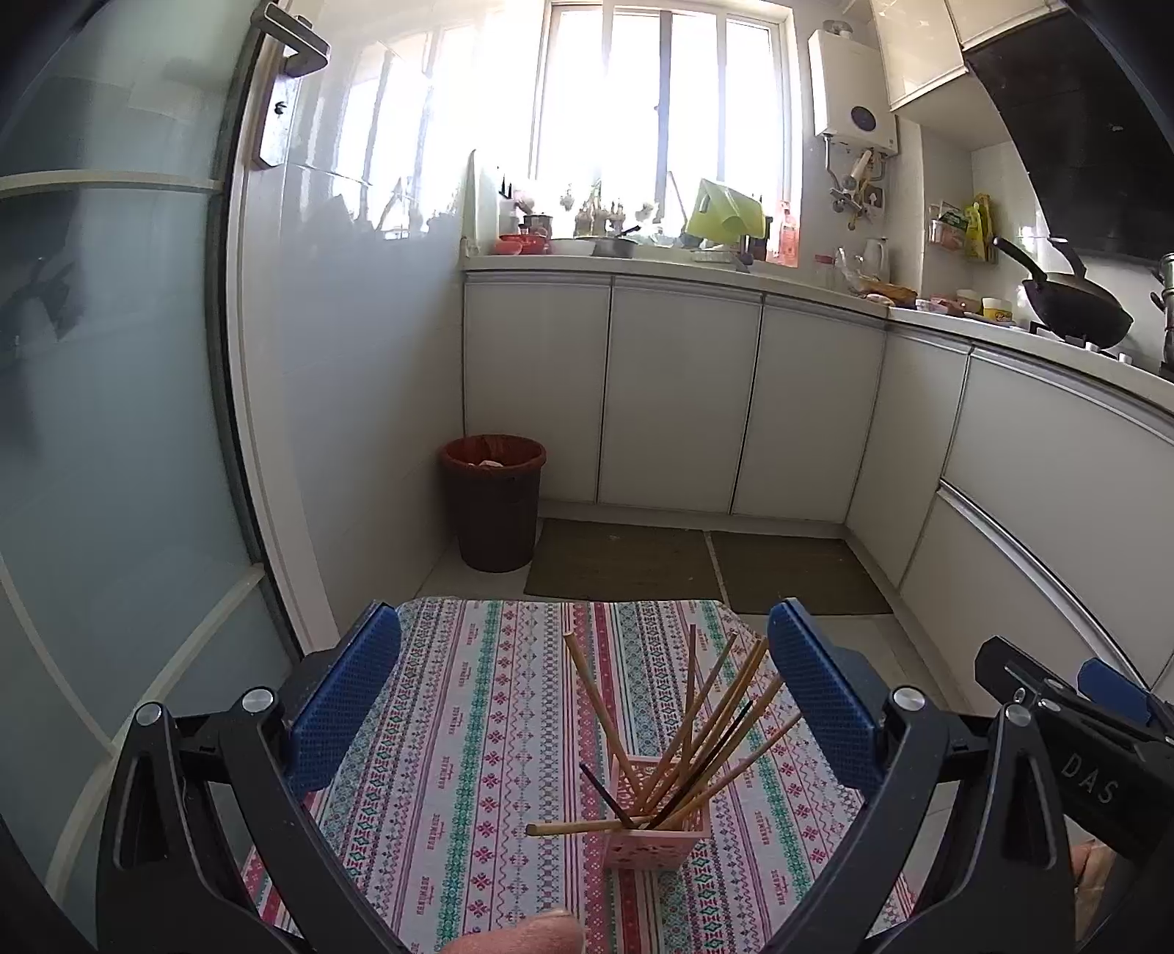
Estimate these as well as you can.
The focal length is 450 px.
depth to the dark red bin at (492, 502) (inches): 39.8
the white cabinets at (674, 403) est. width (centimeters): 37.6
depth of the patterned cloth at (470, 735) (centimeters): 40.7
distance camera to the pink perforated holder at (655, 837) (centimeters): 23.9
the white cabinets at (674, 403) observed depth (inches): 45.4
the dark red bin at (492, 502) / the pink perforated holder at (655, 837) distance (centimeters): 83.7
